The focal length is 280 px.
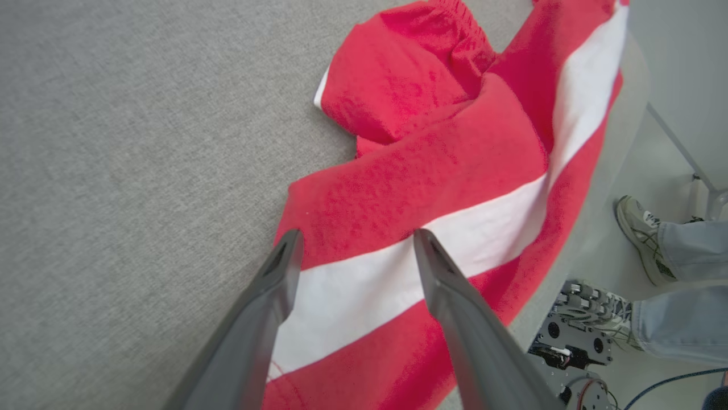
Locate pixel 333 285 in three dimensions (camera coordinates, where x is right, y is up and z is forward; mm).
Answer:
(-13, -28, 113)

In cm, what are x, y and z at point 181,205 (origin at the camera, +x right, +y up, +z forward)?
(-8.5, 0.5, 12.5)

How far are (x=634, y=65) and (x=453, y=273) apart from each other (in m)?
0.48

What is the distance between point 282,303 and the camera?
8.3 cm

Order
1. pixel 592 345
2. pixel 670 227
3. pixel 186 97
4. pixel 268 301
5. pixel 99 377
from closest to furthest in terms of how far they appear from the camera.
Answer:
pixel 268 301 → pixel 99 377 → pixel 186 97 → pixel 592 345 → pixel 670 227

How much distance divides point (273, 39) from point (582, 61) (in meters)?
0.17

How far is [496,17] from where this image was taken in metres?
0.25

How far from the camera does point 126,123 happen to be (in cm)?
12.6

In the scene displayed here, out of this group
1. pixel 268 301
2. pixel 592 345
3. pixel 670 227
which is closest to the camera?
pixel 268 301

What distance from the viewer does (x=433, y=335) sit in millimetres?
122

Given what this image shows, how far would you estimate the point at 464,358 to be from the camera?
0.06 metres

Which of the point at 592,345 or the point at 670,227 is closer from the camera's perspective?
the point at 592,345

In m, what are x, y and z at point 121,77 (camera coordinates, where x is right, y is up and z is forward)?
(-0.120, 0.068, 0.130)

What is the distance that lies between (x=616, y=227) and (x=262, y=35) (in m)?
1.02

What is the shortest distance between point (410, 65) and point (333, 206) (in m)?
0.11

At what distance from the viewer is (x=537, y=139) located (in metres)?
0.13

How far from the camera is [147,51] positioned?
0.14 metres

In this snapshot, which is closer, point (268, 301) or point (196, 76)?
point (268, 301)

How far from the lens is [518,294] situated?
0.12 metres

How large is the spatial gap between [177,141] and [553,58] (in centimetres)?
18.8

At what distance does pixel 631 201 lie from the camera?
780 millimetres

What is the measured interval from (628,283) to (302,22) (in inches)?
39.75

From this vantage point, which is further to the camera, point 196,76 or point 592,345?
point 592,345
